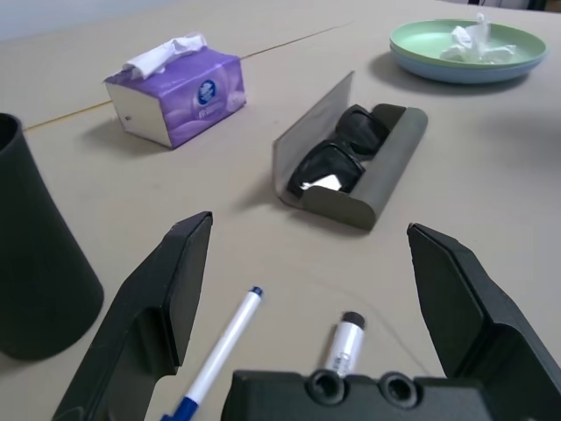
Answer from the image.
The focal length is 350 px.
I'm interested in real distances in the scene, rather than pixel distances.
### Next, the distance between the point at column 158, row 192 and the point at column 266, row 274. No need to be exact. Tell me briefly.
roughly 14 centimetres

### Which of these two is further from the camera: the point at column 516, row 143, the point at column 122, row 23? Tell me briefly.
the point at column 122, row 23

### Find out if the point at column 158, row 192 is farther than 81 centimetres from the camera
Answer yes or no.
No.

### i need the depth for the point at column 266, row 274
No need to be exact. Answer in a sentence.
It's 24 centimetres away.

### If you measured from the camera, would the point at column 449, row 152 or the point at column 379, row 273 be closer? Answer in a sentence.
The closer one is the point at column 379, row 273.

### Estimate, in the real 3D scene, the distance from the point at column 449, row 152 to the point at column 50, row 398. No need to be exact. Answer in a sentence.
My estimate is 36 centimetres.

### How long would a straight line from the point at column 122, row 23 to the point at column 516, row 143 be? No need to be exact. Answer in a sentence.
That's roughly 89 centimetres.

